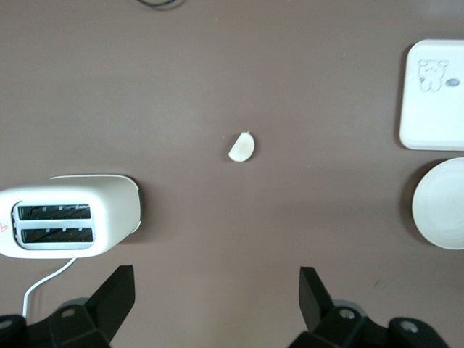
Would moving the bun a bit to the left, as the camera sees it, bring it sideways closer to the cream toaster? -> yes
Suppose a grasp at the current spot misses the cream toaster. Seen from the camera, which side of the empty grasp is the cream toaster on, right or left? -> left
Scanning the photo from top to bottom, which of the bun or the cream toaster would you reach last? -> the cream toaster
